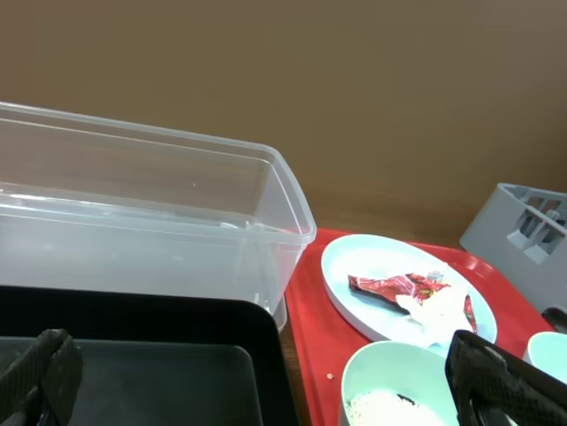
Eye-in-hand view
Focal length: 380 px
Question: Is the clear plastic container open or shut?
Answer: The clear plastic container is open, with no lid on it.

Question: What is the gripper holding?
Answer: Nothing

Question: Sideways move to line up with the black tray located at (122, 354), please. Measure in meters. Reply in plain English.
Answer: About 0.102 m to the left, I think.

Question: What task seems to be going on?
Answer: The robot seems to be clearing up used dishes and rubbish.

